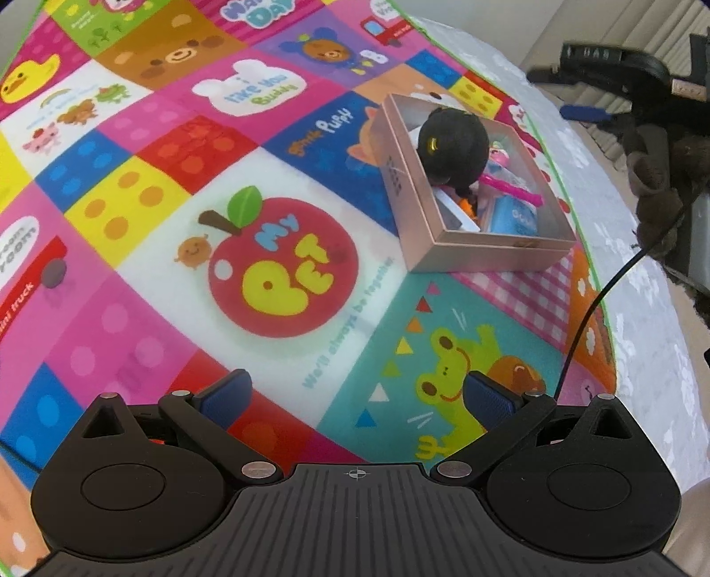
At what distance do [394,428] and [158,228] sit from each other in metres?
0.255

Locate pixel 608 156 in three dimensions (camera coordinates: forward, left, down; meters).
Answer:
(1.154, -1.243, -0.650)

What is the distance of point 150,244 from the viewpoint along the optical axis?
23.7 centimetres

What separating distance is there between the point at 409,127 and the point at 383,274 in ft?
0.672

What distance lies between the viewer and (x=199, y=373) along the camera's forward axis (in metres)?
0.207

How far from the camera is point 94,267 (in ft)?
0.690

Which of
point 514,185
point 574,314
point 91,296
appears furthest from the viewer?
point 574,314

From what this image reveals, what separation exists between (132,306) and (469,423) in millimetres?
288

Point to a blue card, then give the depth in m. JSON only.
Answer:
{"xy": [515, 218], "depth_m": 0.301}

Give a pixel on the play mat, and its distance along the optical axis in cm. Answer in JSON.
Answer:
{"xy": [133, 213], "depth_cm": 24.2}

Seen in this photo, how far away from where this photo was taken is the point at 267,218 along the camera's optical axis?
0.281 meters

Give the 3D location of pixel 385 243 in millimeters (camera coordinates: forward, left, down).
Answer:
(309, -29, -44)

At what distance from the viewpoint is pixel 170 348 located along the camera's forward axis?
0.683 ft

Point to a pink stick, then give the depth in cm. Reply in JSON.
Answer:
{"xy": [510, 189], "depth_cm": 30.2}

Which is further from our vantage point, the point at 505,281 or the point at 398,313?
the point at 505,281

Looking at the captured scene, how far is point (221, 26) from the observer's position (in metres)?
0.405

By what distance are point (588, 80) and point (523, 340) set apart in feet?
0.830

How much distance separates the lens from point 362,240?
0.989 feet

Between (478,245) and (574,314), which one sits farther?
(574,314)

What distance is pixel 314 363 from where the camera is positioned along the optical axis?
237 mm
